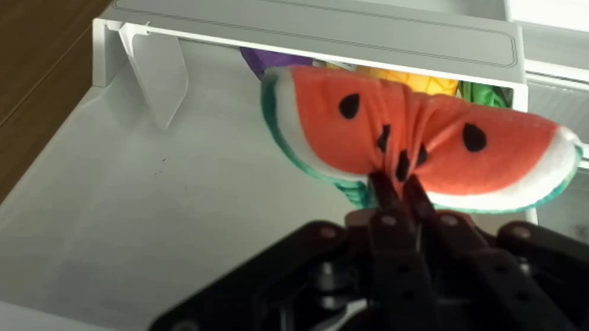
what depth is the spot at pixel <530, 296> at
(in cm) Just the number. 8.8
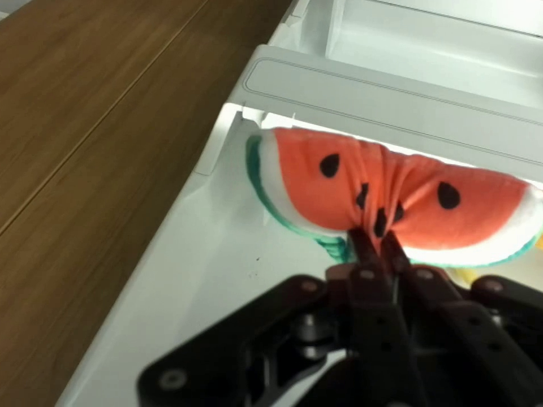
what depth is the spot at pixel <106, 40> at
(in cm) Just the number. 89.4
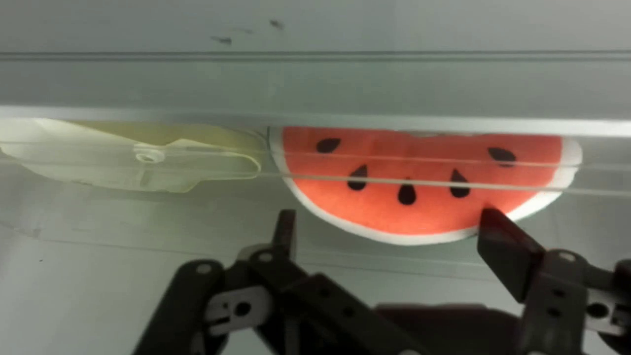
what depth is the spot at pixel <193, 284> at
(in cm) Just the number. 10.3
